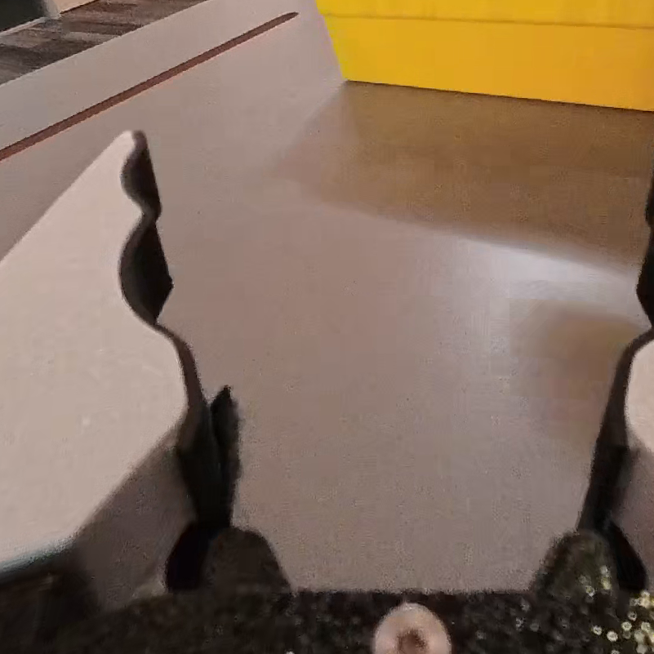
Operator: From where this photo was taken, how far away is the point at (463, 247)?
Robot: 28.3cm
Operator: What's the additional depth of the yellow bin at (545, 19) compared with the grey table at (384, 299)?
Robot: 5.5cm
Operator: Give me the direct distance from the yellow bin at (545, 19) to the grey table at (384, 299).
Robot: 19.1cm
Operator: Where along the depth axis is the point at (3, 567), counting from the camera?
Robot: 6.8cm
Operator: Depth estimate for the point at (286, 43), please.
Robot: 54.9cm
